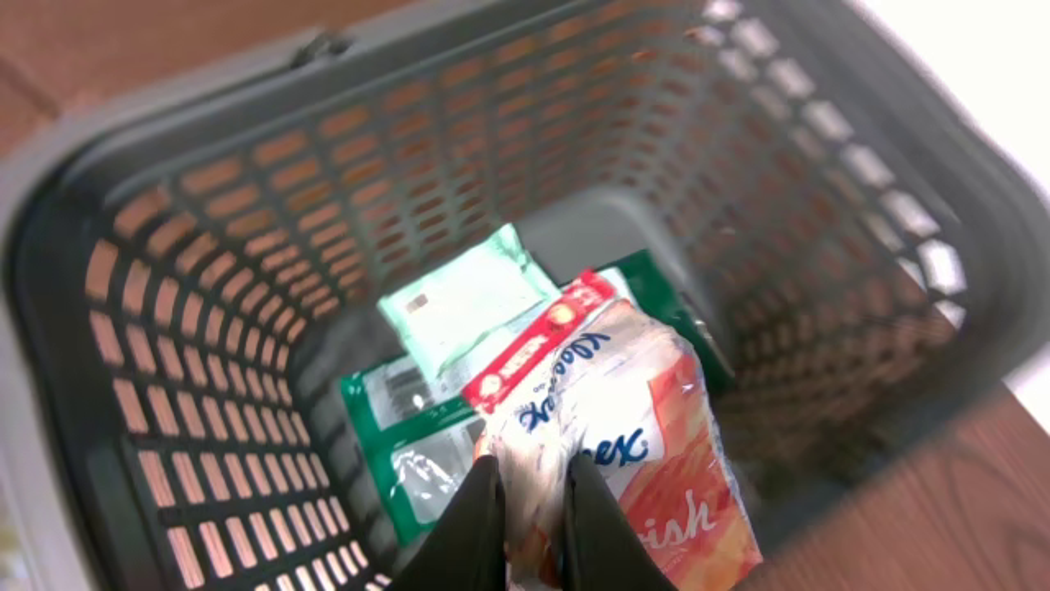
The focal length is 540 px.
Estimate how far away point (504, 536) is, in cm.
8.1
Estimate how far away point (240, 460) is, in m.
0.300
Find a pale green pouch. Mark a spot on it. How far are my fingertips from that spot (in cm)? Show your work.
Where the fingertips would meet: at (522, 485), depth ≈ 9.5 cm
Pale green pouch: at (456, 304), depth ≈ 44.7 cm
Forward = object depth - fingertip depth = 44.7 - 9.5 = 35.2 cm
Right of the fingertips ≈ -5.9 cm
Down from the fingertips ≈ -2.7 cm
Straight-line distance = √(forward² + right² + down²) = √(35.2² + (-5.9)² + (-2.7)²) = 35.8 cm
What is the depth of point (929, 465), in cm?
49.0
